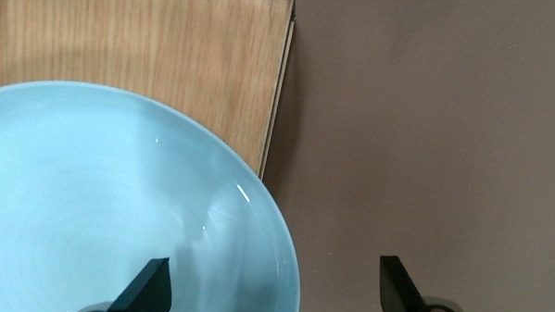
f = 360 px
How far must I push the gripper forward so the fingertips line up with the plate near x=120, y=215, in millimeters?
6
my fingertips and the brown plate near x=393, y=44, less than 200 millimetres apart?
no brown plate in view
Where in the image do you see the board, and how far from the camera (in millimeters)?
x=158, y=30, 151 millimetres
